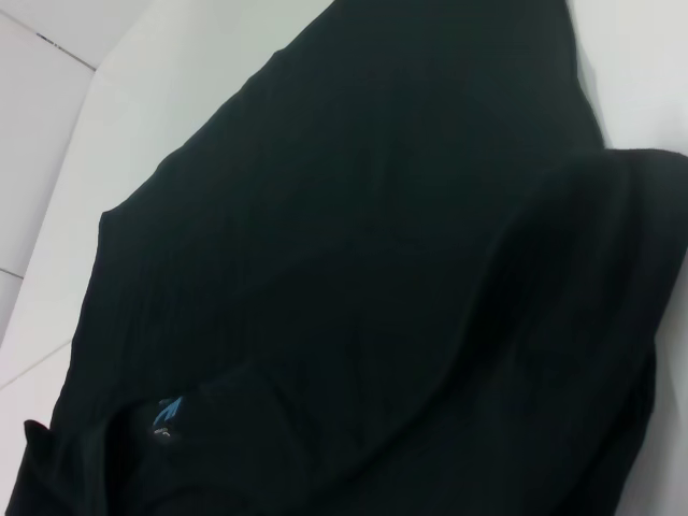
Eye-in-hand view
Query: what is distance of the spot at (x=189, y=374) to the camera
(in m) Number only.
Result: 0.428
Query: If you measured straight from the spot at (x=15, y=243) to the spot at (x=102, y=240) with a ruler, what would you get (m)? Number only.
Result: 0.304
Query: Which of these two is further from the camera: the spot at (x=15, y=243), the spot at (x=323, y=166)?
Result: spot at (x=15, y=243)
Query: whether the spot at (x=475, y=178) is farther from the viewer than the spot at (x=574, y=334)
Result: yes
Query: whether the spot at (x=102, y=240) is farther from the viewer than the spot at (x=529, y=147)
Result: yes
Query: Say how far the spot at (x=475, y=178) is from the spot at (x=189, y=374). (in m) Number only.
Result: 0.233
